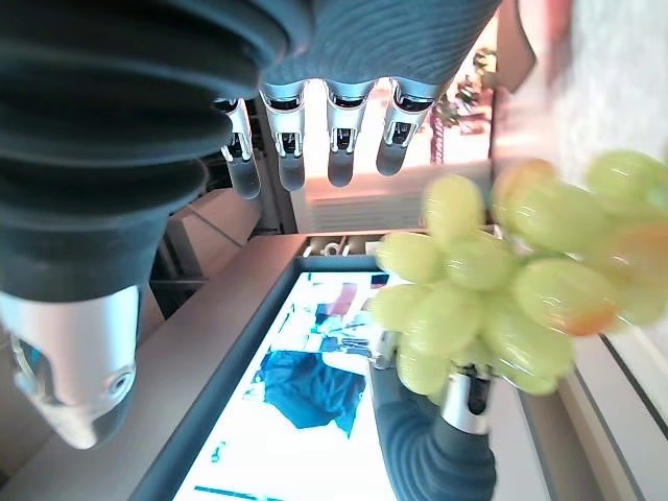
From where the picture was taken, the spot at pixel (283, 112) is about 136 millimeters away.
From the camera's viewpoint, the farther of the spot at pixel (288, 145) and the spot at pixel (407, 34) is the spot at pixel (288, 145).
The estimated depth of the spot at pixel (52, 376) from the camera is 60 millimeters.
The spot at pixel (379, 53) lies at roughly 77 millimeters from the camera.
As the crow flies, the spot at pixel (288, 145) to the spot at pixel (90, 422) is 134 millimeters.
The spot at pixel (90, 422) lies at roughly 67 millimeters from the camera.
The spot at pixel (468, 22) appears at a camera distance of 70 millimeters.
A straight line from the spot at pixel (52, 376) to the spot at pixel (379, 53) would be 95 millimeters long.
